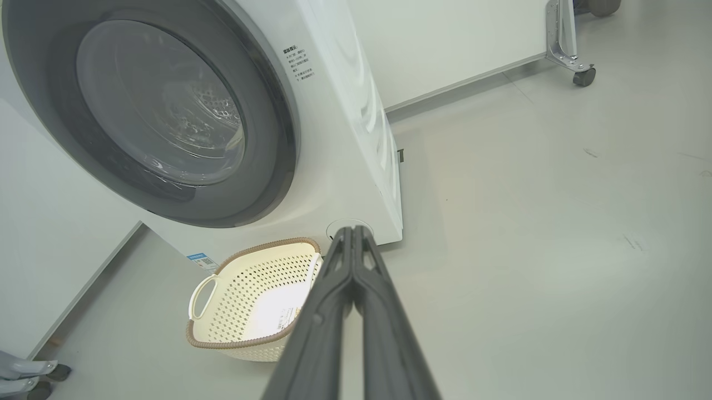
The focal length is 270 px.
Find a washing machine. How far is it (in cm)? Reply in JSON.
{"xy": [251, 157], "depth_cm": 47.3}
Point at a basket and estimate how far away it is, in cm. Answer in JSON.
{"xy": [243, 325], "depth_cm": 64.5}
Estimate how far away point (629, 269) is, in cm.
42.7
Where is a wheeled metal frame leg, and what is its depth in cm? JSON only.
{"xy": [559, 26], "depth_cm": 89.4}
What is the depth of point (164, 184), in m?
0.55
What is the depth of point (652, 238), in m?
0.45
